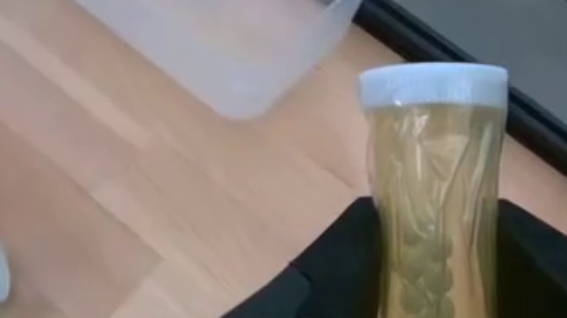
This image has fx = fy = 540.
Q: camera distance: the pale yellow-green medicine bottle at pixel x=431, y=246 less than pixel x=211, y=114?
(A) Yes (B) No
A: A
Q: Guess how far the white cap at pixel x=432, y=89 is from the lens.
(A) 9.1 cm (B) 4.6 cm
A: A
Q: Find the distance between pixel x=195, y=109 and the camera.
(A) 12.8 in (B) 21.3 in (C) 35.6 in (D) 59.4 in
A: A
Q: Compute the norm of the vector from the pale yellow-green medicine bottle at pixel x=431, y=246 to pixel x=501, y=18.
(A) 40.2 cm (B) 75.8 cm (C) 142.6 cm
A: C
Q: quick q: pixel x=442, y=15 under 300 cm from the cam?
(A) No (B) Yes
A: B
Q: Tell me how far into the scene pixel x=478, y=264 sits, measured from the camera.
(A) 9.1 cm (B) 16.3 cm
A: A
